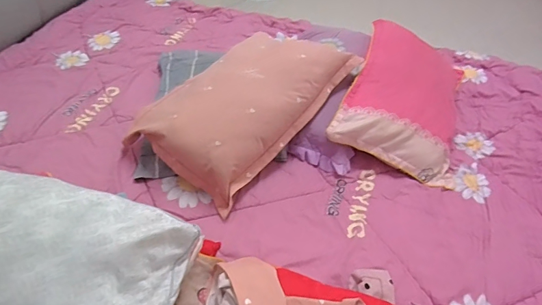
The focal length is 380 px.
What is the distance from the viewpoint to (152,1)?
1783mm

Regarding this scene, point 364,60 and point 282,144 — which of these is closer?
point 282,144

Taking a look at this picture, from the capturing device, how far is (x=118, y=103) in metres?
1.338

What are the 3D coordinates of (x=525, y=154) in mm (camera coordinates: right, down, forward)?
(780, 7, 1160)

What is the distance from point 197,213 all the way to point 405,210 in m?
0.565

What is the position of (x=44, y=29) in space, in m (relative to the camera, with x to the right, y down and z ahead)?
(-0.969, -0.525, 1.618)

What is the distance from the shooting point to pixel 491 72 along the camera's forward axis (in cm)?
146.7

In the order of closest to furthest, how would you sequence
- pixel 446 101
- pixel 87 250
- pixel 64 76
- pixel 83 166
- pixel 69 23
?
pixel 87 250, pixel 83 166, pixel 446 101, pixel 64 76, pixel 69 23

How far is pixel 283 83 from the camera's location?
1067 mm

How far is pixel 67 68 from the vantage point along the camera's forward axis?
1444 millimetres

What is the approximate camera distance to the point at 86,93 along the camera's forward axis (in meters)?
1.345

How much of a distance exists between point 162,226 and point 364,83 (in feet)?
2.542

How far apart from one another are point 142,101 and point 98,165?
1.028 feet

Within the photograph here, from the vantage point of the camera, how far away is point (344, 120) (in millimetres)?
1106

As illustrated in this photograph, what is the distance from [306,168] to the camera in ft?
3.736

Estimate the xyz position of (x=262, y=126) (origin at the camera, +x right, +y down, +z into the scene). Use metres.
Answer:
(-0.024, -0.071, 1.047)

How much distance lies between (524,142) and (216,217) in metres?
0.976

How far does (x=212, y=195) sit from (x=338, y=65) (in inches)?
21.95

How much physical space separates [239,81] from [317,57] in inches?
10.04

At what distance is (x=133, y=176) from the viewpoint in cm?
109.2

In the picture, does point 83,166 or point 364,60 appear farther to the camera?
point 364,60

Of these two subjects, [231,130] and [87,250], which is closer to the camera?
[87,250]

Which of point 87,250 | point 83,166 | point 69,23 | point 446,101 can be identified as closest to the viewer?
point 87,250
